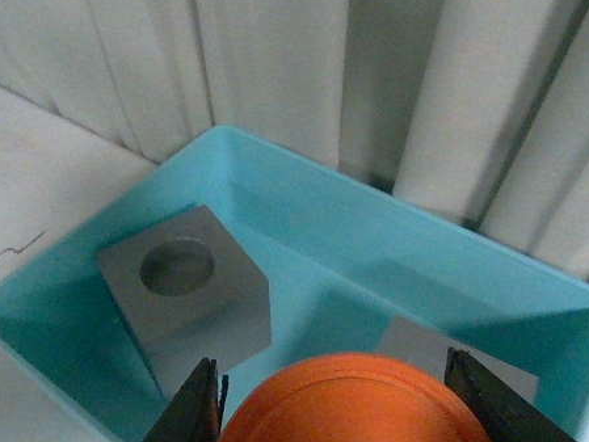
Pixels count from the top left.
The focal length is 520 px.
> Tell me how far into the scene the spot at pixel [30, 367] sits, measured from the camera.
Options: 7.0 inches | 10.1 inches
10.1 inches
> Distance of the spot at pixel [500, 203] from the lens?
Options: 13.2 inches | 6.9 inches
13.2 inches
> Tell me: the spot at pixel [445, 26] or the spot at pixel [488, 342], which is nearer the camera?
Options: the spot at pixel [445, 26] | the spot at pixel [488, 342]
the spot at pixel [445, 26]
